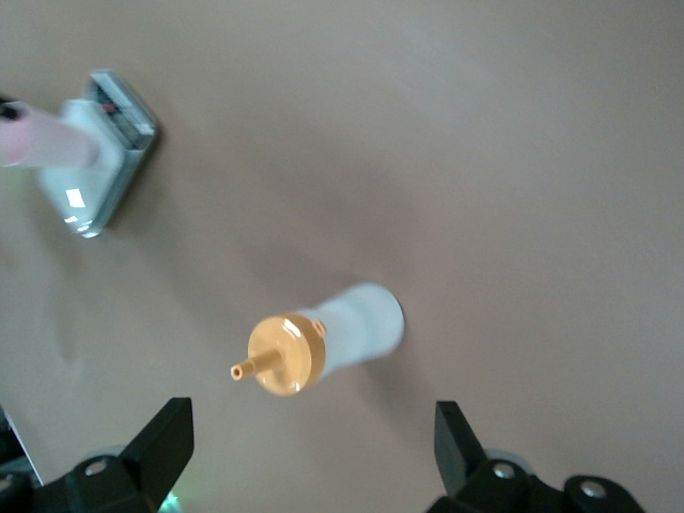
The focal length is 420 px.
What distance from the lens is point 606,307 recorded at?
0.32 meters

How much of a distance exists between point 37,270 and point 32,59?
0.36 meters

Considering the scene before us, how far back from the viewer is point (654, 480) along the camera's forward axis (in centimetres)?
30.6

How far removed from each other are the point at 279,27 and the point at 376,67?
136mm

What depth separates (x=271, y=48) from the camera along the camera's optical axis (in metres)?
0.46

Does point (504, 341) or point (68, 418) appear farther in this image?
point (68, 418)

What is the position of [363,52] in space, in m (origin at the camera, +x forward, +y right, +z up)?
(0.409, 0.019, 0.204)

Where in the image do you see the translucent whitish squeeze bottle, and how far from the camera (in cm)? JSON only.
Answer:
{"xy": [325, 339], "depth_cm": 27.7}

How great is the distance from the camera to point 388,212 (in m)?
0.40

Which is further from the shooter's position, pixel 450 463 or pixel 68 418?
pixel 68 418

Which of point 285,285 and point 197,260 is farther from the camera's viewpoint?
point 197,260

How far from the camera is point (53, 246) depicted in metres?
0.68

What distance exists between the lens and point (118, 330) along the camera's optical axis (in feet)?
1.98

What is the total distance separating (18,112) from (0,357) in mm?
532

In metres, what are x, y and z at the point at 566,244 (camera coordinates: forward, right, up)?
(0.330, 0.178, 0.011)

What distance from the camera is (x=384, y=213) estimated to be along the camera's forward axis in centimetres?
40.3

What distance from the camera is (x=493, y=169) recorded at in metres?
0.35

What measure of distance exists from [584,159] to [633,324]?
13.2cm
